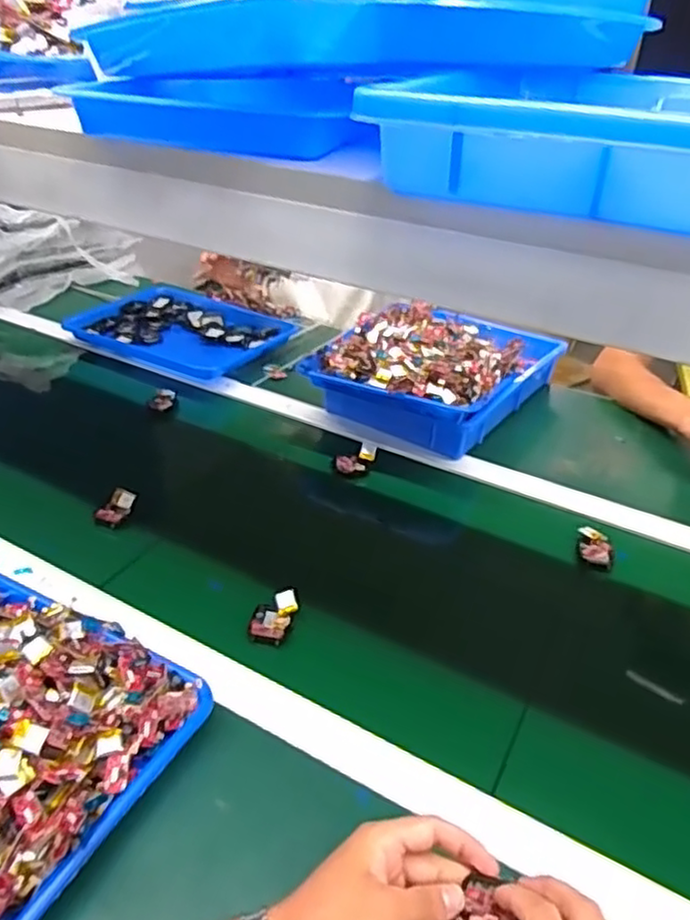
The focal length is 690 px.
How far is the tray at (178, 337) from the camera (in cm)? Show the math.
Edge pixels: (61, 323), (295, 332)
Physical size ≈ 40.8 cm
Size in the image = sqrt((295 - 61)^2 + (332 - 323)^2) = 234 px
Distance = focal length * physical size / size in the image = 690 * 40.8 / 234 = 120.3 cm
